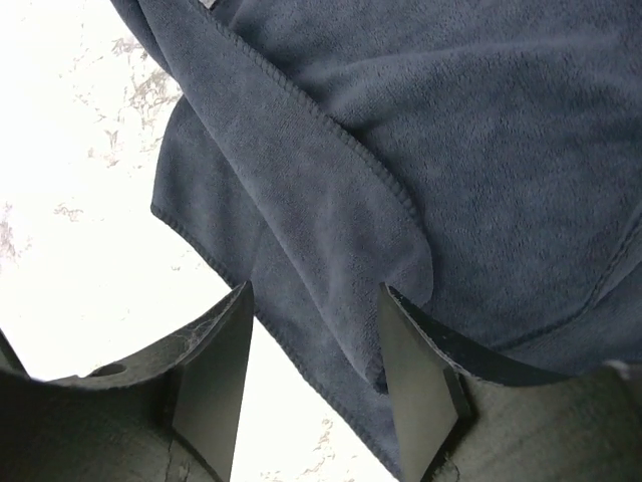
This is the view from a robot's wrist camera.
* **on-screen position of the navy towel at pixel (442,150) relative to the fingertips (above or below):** above
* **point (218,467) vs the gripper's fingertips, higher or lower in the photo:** lower
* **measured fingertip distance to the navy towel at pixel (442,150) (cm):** 10.1
